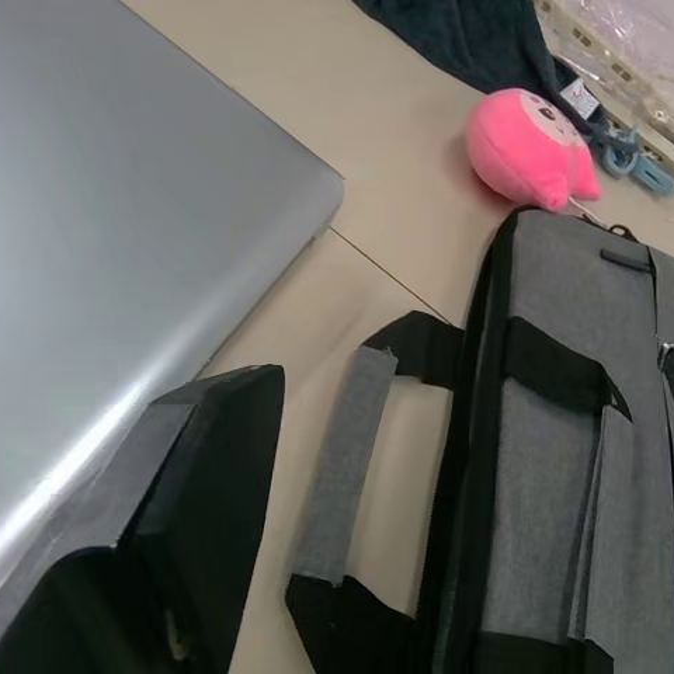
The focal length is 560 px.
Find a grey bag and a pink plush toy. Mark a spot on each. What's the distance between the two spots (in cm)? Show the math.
Grey bag: pixel (645, 509), depth: about 21.9 cm
Pink plush toy: pixel (530, 155), depth: about 32.3 cm
Difference in the image plane: about 17.7 cm
Depth difference = 32.3 - 21.9 = 10.4 cm
Distance = sqrt(difference in the image plane^2 + depth difference^2) = sqrt(17.7^2 + 10.4^2) = 20.5 cm
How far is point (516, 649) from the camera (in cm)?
17.1
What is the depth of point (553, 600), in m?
0.185
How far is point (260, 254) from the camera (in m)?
0.238
